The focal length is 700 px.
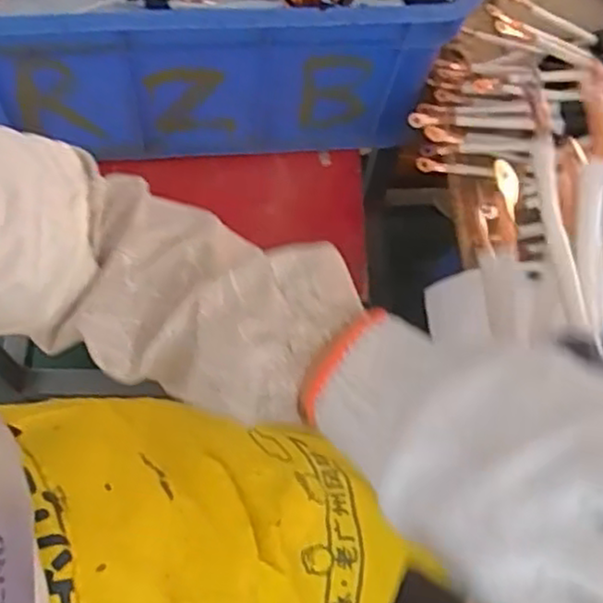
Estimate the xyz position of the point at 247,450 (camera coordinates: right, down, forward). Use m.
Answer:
(-0.044, 0.115, 0.542)

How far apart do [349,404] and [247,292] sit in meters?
0.068

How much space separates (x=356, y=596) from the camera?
0.541 meters

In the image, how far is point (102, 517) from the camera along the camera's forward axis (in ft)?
1.395

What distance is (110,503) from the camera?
0.436m

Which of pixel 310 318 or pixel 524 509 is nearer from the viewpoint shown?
pixel 524 509

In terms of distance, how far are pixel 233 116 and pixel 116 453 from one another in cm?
37.1

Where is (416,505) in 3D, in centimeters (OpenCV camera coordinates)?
(3.9, 7.1, 24.9)

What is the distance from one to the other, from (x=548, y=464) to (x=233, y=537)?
29.8 cm

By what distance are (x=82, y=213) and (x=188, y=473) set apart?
22.4cm

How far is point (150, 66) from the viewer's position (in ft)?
1.979

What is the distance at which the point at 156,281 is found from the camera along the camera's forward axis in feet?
1.117

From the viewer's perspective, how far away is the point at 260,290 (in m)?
0.311

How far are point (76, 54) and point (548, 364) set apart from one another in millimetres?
486

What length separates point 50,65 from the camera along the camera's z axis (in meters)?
0.584

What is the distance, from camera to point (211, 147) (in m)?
0.728

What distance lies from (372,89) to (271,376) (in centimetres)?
43.4

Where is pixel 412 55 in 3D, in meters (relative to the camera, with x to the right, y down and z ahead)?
(0.097, -0.219, 0.624)

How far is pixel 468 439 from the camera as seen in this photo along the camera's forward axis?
243mm
